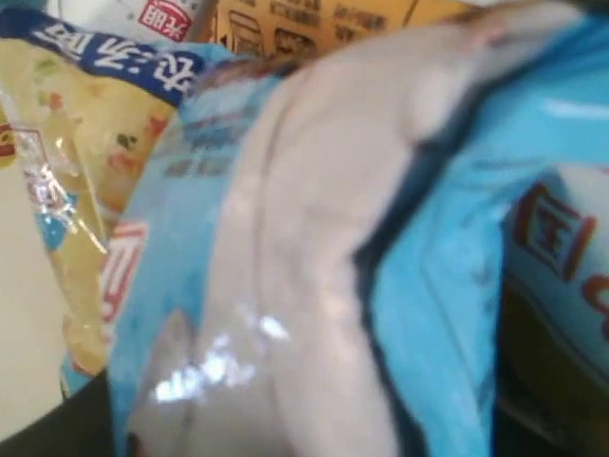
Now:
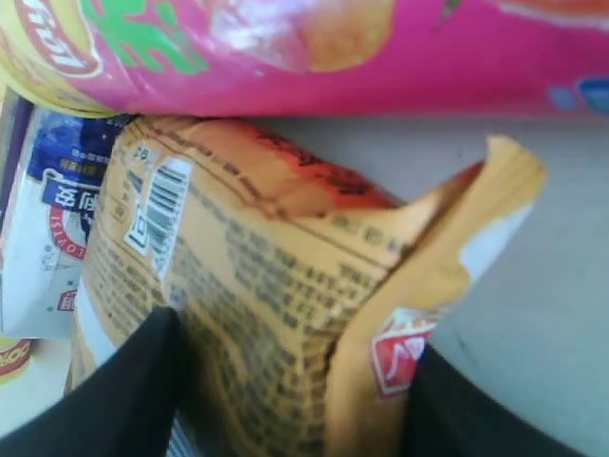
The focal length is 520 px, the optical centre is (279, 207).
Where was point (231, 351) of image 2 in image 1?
moved
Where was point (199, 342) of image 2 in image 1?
moved
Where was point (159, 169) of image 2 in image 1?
out of view
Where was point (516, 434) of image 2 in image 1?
out of view
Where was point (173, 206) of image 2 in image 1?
out of view
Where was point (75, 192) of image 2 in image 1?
out of view
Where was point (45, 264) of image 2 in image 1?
out of view
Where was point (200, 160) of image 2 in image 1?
out of view
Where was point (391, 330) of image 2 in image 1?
out of view
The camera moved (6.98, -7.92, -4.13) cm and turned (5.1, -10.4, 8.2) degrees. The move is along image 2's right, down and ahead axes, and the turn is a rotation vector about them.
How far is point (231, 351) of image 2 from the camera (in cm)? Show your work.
Match in image 1: it moved, so can't triangulate
Depth by eye ≈ 9.1 cm
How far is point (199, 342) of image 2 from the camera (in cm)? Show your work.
Match in image 1: it moved, so can't triangulate
Depth by eye ≈ 10.0 cm
